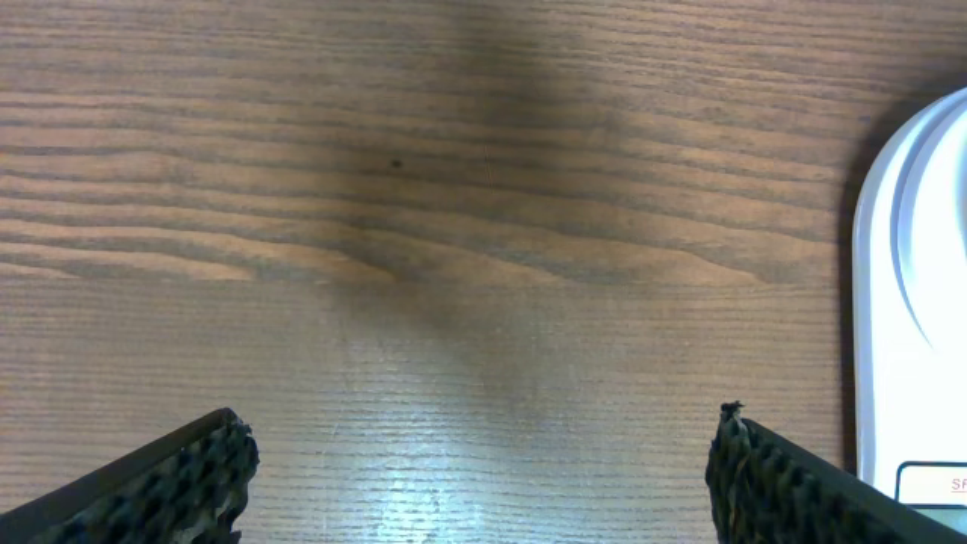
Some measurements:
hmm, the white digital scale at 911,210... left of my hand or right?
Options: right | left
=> right
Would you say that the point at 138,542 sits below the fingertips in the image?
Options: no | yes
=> yes
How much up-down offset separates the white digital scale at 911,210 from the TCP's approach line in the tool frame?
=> Up by 0.4 in
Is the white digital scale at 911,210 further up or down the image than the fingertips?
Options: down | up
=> up
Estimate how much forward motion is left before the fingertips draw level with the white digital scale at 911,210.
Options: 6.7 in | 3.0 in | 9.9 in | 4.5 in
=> 4.5 in
